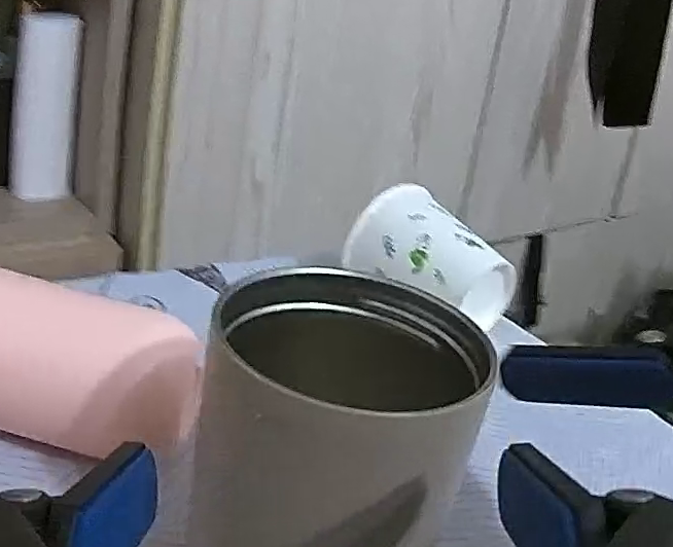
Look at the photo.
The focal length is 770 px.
Which sits further from the lens, the spot at (252, 374) or the spot at (294, 135)?

The spot at (294, 135).

Can you see a pink cup? True or false?

True.

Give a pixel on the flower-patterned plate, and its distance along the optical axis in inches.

Flower-patterned plate not found.

Next, the distance between the spot at (467, 335) and the spot at (287, 60).

20.5 inches.

Point to the white patterned cup.

(429, 250)

which one is more distant the grey steel cup at (331, 466) or the spot at (72, 123)

The spot at (72, 123).

